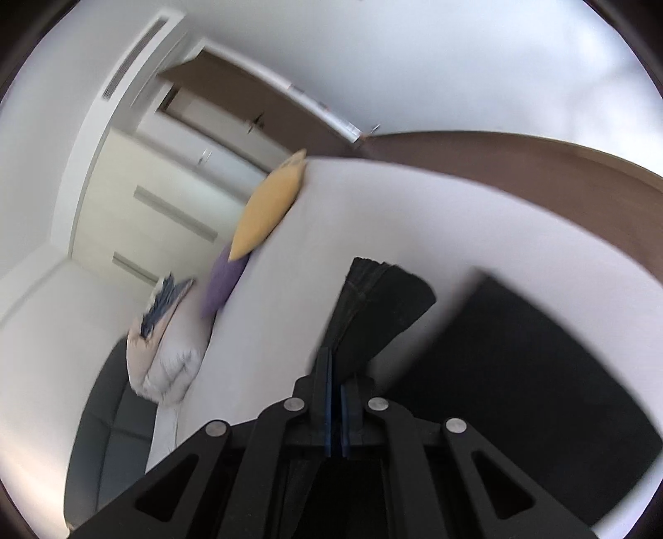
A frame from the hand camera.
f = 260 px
Operator: Along the viewing direction, how far away is the white bed seen at 373,232? Answer in cm. Roughly is fine.
Robot: 32 centimetres.
Operator: How far from the camera would you say the point at 362,173 is? Answer in cm. Roughly is fine.
Robot: 44 centimetres.
Operator: Which is closer to the camera if you compare the point at 437,385 and the point at 259,354?
Robot: The point at 437,385.
Operator: How far away from the viewer does the point at 425,158 sit? Answer in cm. Roughly is fine.
Robot: 140 centimetres.
Operator: Between the point at 374,193 and the point at 360,142, which is at greater depth?
Robot: The point at 360,142.
Operator: How much distance lies between the white bed seen at 373,232 and the point at 362,173, point to point? Answer in cm. Roughly is fine.
Robot: 19 centimetres.
Operator: Distance of the point at 152,117 from the lens? Answer in cm. Roughly is fine.
Robot: 199 centimetres.
Operator: what's the real distance the point at 437,385 to the point at 259,354
Answer in cm. Roughly is fine.
Robot: 40 centimetres.
